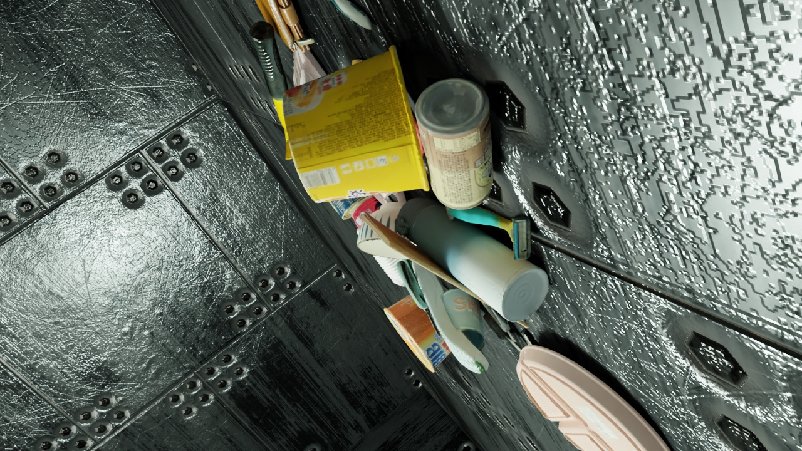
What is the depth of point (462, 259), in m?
0.632
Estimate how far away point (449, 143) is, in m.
0.462
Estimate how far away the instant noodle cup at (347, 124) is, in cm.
53.7
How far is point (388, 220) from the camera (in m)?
0.818
